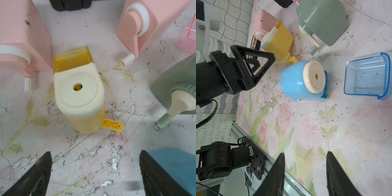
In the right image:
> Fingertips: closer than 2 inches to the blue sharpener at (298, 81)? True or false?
False.
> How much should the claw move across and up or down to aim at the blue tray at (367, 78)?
Right by 4.0 inches / up by 1.3 inches.
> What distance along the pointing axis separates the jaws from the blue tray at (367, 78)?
Approx. 4.3 inches.
